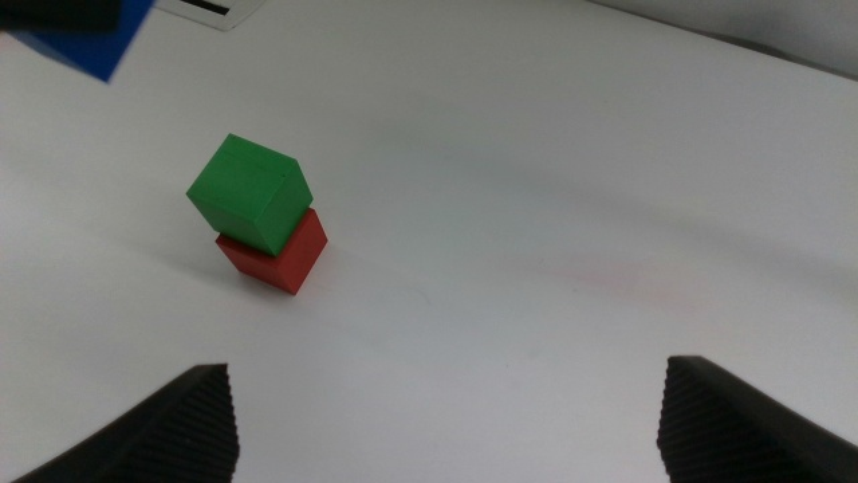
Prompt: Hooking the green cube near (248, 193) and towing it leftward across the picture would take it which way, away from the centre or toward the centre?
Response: away from the centre

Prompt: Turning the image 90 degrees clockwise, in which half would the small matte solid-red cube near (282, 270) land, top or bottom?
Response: top

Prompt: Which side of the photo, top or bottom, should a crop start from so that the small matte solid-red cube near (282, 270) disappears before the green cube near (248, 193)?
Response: bottom

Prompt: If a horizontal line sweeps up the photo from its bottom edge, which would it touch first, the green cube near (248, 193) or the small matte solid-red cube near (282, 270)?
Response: the small matte solid-red cube

